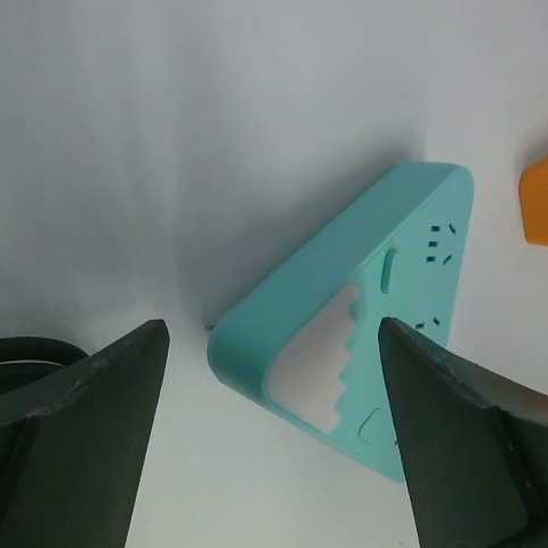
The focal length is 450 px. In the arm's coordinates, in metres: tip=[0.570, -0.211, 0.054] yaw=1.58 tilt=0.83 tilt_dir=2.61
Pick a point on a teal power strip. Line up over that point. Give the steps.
Teal power strip: at (297, 348)
Where the gripper would land: (271, 330)
Gap right in the image ≈ 0.004 m
Gap up in the image ≈ -0.004 m
Image right, in the arm's axes = (cos(yaw), sin(yaw)) = (cos(1.58), sin(1.58)) = (-0.009, 1.000)
Image up, in the arm's axes = (-sin(yaw), cos(yaw)) = (-1.000, -0.009)
Move = gap right × image right + gap up × image up = 0.004 × (-0.009, 1.000) + (-0.004) × (-1.000, -0.009) = (0.004, 0.004) m
New position = tip + move = (0.570, -0.211) + (0.004, 0.004) = (0.574, -0.207) m
Distance to move = √(0.004² + 0.004²) = 0.006 m
Lined up before the move (within 0.02 m)? 0.006 < 0.02, so yes
